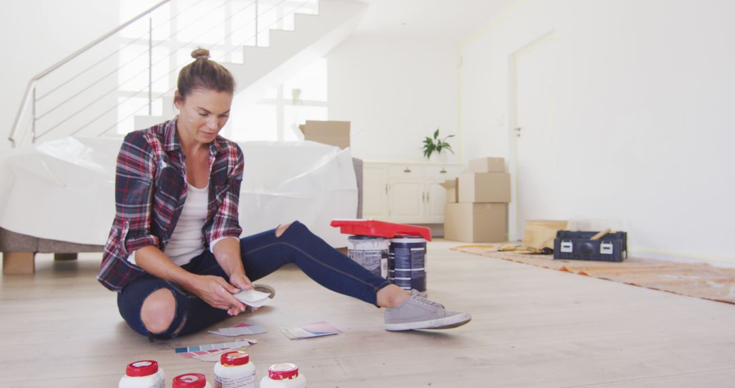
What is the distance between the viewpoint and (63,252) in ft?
8.08

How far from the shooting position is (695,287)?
2072 millimetres

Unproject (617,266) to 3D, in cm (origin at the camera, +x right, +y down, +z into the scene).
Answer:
(137, 40, 278)

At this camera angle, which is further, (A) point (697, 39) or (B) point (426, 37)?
(B) point (426, 37)

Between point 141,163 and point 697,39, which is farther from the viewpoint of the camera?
point 697,39

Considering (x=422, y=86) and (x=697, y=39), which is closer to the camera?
(x=697, y=39)

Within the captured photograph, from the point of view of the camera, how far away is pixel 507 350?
1.17 metres

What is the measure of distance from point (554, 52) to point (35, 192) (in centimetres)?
392

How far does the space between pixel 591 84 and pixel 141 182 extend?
3.55m

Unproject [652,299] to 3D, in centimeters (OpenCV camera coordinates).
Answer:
(103, 38, 184)

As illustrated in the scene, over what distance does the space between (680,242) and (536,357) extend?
8.19 ft

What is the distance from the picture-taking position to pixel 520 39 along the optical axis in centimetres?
484

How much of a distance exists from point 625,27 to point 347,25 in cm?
273

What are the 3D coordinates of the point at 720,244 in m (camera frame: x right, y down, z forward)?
(1.97, 0.28, 2.82)

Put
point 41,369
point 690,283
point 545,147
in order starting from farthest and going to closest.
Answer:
point 545,147 → point 690,283 → point 41,369

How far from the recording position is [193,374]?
0.75m

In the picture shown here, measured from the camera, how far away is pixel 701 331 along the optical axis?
1.34 meters

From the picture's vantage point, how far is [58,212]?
7.88ft

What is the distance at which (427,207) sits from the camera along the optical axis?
5566 mm

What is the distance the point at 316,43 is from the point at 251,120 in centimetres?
123

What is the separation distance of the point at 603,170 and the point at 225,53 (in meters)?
3.89

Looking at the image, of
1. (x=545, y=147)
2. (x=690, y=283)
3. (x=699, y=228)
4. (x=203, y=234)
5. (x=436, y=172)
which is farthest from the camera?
(x=436, y=172)

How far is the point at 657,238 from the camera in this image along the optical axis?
324 cm
